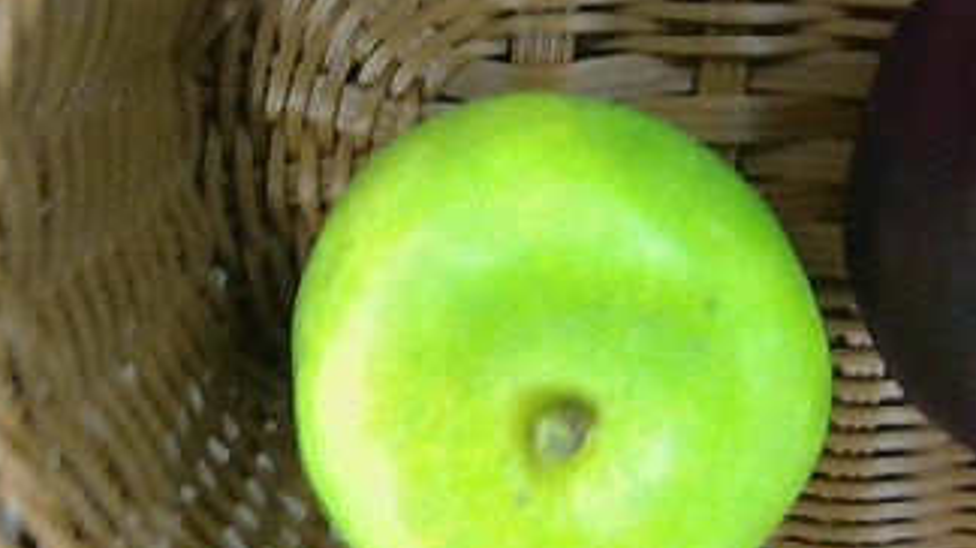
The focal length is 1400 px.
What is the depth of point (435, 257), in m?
0.19
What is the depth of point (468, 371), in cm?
18.9
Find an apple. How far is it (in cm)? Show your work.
Location: (561, 365)
Edge pixels: (293, 368), (829, 368)
Size in the image = 829 - 293 = 536 px
Physical size ≈ 7.8 cm
Depth = focal length × physical size / size in the image = 1400 × 7.8 / 536 = 20.4 cm
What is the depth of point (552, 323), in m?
0.19
